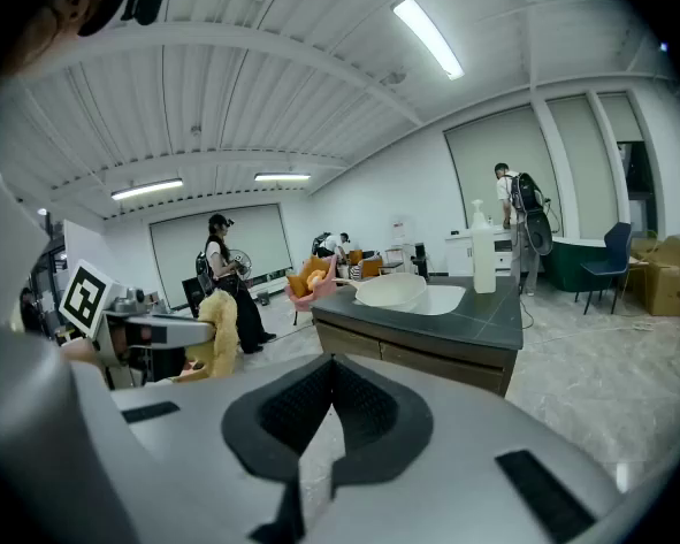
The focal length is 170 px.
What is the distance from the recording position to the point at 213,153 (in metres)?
2.072

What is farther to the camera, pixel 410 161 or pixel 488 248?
pixel 410 161

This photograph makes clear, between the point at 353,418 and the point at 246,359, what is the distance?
2.232m

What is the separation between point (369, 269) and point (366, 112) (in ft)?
9.931

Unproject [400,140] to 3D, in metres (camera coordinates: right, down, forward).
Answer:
(1.256, -2.664, 2.928)

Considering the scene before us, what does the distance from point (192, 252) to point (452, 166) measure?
597.3 centimetres

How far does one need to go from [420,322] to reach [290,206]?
212.91 inches

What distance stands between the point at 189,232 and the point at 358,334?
5006 millimetres

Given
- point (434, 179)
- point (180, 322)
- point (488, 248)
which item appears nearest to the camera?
point (180, 322)

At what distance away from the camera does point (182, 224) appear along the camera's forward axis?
3.389 metres

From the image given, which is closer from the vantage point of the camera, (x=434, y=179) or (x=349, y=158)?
(x=434, y=179)

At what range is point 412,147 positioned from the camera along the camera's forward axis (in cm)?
282.8

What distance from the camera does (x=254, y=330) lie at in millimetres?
1923

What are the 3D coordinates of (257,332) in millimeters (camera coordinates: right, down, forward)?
(-1041, 773, 1989)

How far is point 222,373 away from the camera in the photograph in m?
0.161

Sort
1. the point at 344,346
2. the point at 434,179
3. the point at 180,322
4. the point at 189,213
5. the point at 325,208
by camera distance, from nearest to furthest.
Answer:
1. the point at 180,322
2. the point at 344,346
3. the point at 434,179
4. the point at 189,213
5. the point at 325,208

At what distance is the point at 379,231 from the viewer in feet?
12.757

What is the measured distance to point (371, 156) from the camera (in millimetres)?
3533

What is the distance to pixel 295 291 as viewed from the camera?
2412 mm

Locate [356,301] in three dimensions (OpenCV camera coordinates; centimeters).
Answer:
(7.2, 13.3, 76.3)

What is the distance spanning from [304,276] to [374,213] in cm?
237.8

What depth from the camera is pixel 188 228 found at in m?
3.485

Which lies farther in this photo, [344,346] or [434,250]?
[434,250]
